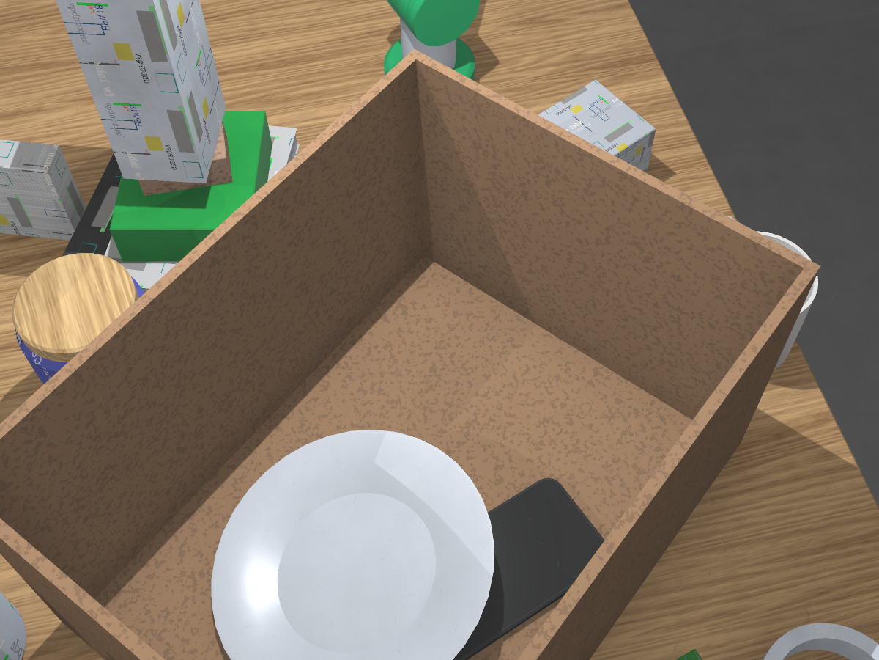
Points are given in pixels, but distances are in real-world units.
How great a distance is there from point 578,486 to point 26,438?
1.265ft

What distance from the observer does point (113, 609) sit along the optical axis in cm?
76.6

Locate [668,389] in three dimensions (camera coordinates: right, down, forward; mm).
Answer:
(170, 44, 830)

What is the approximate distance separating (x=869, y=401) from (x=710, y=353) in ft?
4.030

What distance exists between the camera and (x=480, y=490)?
81.0 cm

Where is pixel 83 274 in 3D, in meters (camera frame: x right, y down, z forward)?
(-0.243, -0.038, 0.766)

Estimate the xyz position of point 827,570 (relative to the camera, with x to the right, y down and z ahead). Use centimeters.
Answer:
(26.9, 16.6, 77.6)

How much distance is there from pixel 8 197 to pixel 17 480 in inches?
14.04

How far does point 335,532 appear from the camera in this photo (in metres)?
0.779

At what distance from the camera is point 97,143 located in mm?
1005

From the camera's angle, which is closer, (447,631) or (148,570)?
(447,631)

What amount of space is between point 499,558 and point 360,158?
0.290 meters

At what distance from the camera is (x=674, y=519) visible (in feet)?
2.374

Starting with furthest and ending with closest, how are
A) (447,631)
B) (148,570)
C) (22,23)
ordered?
1. (22,23)
2. (148,570)
3. (447,631)

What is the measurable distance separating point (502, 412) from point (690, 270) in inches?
7.82

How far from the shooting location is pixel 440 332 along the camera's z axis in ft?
2.904

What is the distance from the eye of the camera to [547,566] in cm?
76.9

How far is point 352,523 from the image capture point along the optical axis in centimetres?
77.9

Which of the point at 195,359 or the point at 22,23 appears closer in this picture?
the point at 195,359

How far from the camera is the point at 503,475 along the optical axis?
32.14 inches

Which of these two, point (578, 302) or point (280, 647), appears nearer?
point (280, 647)

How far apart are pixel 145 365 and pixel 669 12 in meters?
1.976

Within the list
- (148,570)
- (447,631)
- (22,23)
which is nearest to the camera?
(447,631)
